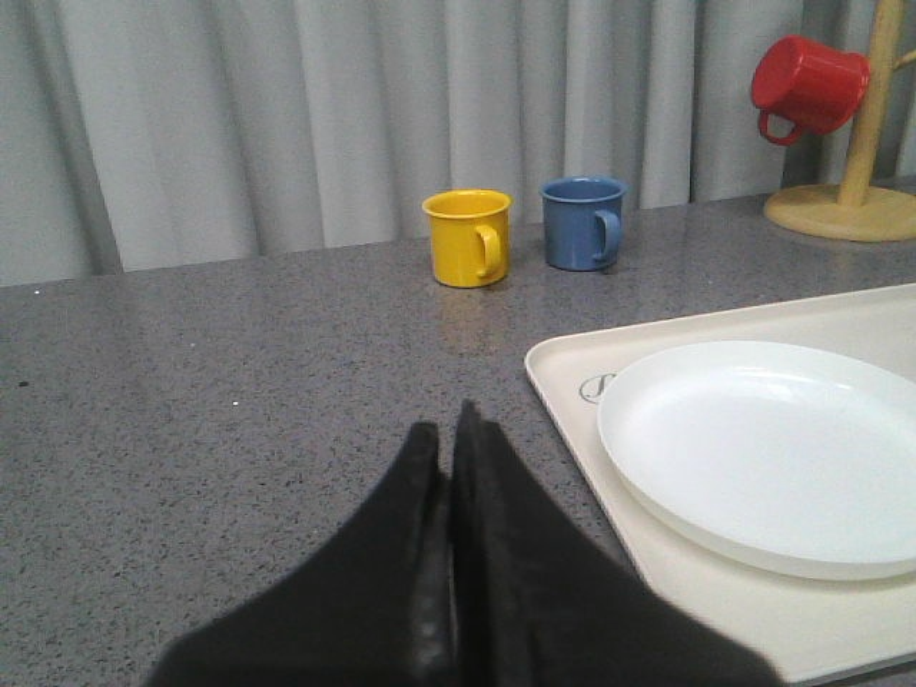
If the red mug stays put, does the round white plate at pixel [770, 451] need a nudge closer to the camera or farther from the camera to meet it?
farther
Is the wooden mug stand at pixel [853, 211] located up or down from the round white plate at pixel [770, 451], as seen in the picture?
up
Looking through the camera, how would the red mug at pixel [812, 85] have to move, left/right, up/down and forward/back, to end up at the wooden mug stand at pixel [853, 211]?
3.2 inches to the right / 3.8 inches down / 3.3 inches forward
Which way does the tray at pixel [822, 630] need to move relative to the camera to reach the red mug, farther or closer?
farther
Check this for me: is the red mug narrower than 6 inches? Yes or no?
yes
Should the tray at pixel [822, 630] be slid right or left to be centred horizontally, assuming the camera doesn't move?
left
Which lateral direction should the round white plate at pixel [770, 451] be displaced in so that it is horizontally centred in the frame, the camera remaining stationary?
left
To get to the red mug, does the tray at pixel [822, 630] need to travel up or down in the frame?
up
